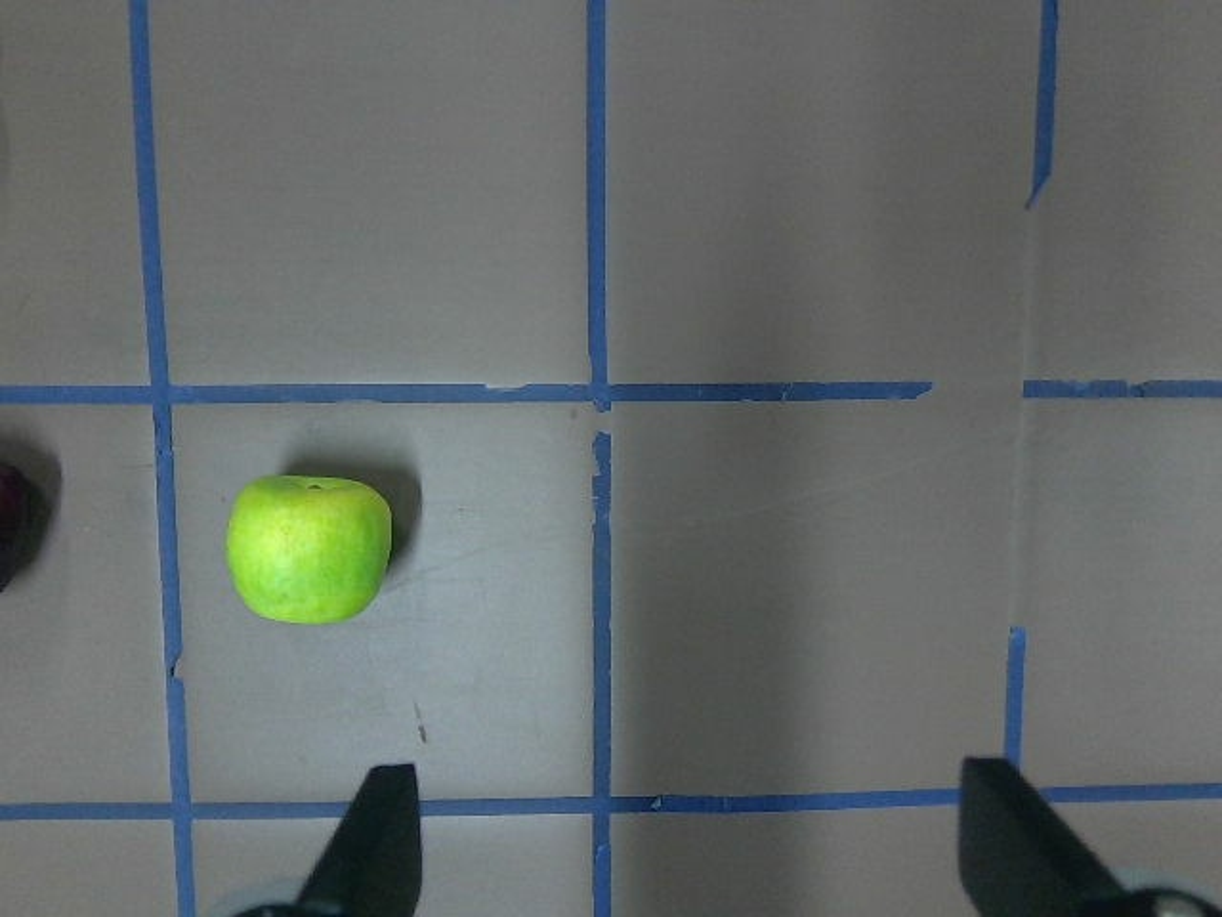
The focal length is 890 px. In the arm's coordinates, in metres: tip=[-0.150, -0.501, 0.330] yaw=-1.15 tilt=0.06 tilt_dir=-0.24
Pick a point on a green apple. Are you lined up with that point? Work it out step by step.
Green apple: pixel (310, 551)
Going straight down, the gripper lands at: (620, 526)
Offset right in the image: about -0.150 m
Offset up in the image: about 0.002 m
Image right, in the arm's axes = (cos(yaw), sin(yaw)) = (cos(-1.15), sin(-1.15)) = (0.408, -0.913)
Image up, in the arm's axes = (-sin(yaw), cos(yaw)) = (0.913, 0.408)
Move = offset right * image right + offset up * image up = -0.150 * (0.408, -0.913) + 0.002 * (0.913, 0.408) = (-0.059, 0.138) m
Target = tip + move = (-0.150, -0.501) + (-0.059, 0.138) = (-0.209, -0.363) m
Length of the move = sqrt((-0.059)^2 + 0.138^2) = 0.150 m
Lined up (within 0.02 m)? 0.150 >= 0.02, so no
